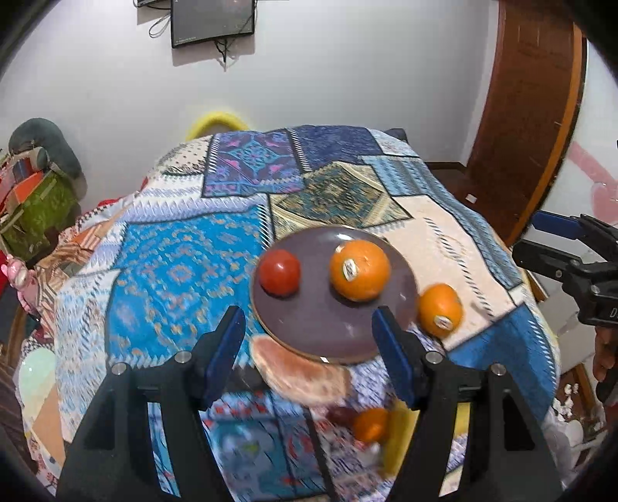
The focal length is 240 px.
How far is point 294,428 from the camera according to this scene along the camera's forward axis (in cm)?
16.9

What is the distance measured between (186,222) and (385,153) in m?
0.47

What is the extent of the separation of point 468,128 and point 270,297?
2.32m

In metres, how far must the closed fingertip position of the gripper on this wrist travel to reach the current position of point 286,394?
0.11

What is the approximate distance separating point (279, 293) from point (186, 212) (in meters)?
0.24

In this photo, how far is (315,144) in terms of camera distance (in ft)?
1.78

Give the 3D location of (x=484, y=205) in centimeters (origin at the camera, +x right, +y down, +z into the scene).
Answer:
(145.4, -36.0, 156.1)

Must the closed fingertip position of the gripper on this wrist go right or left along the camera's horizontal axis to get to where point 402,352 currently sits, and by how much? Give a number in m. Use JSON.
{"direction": "right", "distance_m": 0.034}

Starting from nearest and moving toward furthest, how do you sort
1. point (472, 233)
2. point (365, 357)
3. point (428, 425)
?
point (428, 425), point (365, 357), point (472, 233)

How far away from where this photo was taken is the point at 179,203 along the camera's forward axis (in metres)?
0.38

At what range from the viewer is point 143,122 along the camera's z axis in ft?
2.90

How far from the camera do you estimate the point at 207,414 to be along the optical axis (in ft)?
0.55

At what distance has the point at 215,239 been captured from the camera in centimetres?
33.6

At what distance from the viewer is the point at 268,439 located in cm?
16.1

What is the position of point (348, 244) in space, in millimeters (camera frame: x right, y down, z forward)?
(42, -5, 256)

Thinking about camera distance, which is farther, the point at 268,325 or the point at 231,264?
the point at 231,264

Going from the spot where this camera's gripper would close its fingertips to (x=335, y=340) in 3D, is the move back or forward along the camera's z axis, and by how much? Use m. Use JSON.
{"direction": "forward", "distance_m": 0.099}

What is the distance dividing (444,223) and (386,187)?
5.63 inches

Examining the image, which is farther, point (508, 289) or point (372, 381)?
point (508, 289)

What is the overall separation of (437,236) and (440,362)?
1.108ft

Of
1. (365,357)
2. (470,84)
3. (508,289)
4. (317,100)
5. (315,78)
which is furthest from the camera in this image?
(470,84)

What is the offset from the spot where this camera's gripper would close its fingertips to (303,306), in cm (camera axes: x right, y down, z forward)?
(-0.7, 2.9, 13.1)

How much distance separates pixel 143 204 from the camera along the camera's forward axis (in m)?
0.35

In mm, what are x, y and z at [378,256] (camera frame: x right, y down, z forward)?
(74, 8, 249)

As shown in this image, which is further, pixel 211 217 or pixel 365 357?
pixel 211 217

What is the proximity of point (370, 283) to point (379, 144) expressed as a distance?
1.452 ft

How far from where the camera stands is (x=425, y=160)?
1755 millimetres
